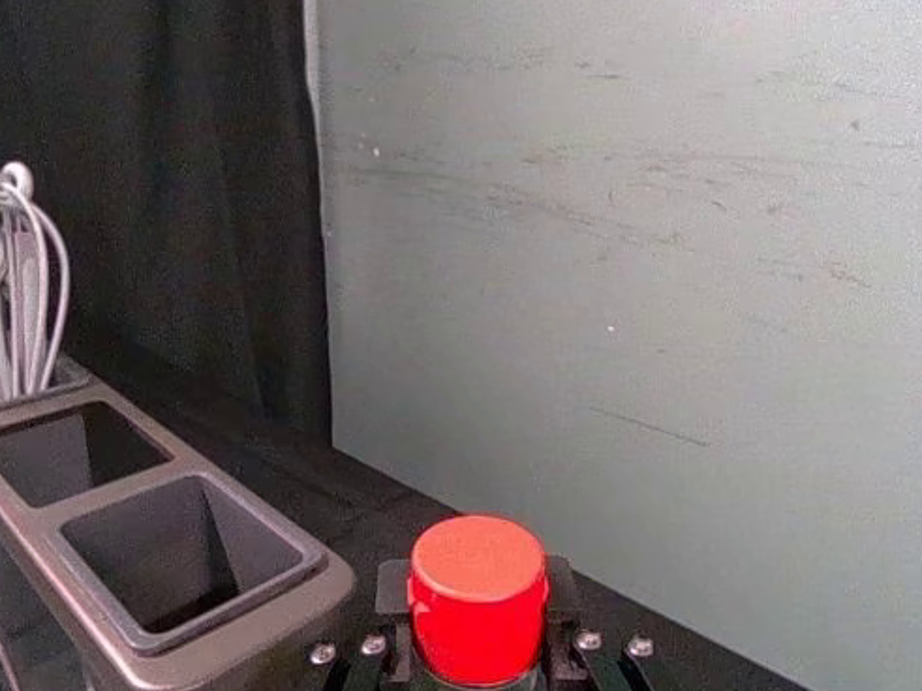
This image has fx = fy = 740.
I'm curious how wide the red cap is. (in inches)
Answer: Around 1.0 inches
How far is the red cap from where the picture was taken, in inches?
Answer: Around 5.5 inches
